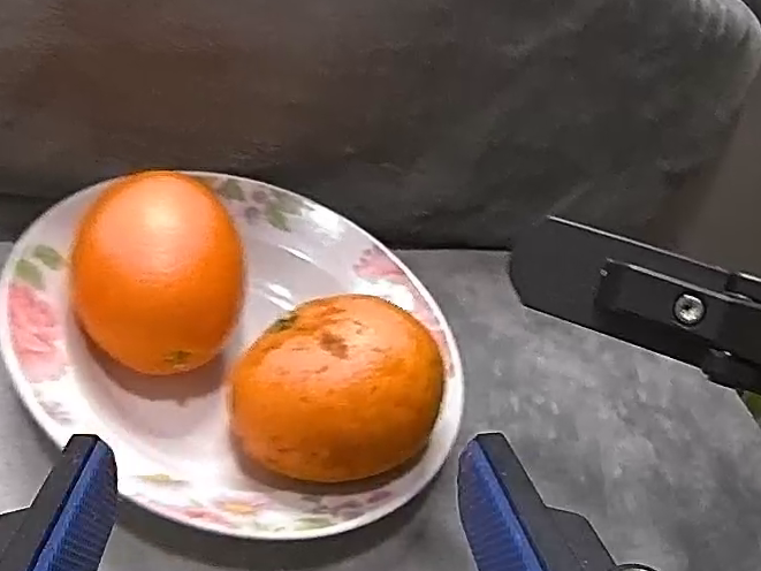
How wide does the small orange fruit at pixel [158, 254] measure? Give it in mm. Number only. 62
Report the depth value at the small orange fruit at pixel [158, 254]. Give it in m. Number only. 0.236
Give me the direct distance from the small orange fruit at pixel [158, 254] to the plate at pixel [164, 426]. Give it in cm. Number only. 6.4
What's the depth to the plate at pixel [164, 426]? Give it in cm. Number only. 25.2
